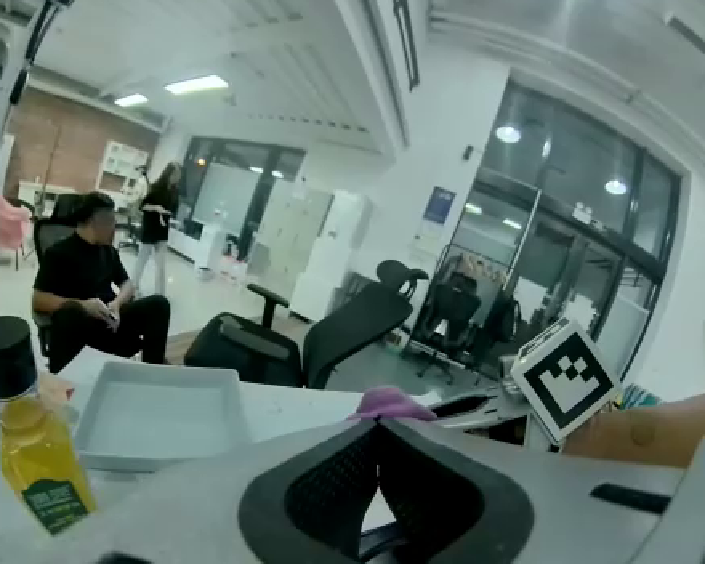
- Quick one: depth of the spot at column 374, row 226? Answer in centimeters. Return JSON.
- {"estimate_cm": 319.4}
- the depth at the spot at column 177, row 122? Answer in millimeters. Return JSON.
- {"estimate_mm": 4275}
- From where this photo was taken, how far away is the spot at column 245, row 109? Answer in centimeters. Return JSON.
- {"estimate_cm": 349.1}
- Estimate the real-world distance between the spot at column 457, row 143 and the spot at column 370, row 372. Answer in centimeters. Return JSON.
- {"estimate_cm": 308.5}
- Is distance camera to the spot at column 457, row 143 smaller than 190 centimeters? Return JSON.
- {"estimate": false}
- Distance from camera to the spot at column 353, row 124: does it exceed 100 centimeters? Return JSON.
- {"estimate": true}
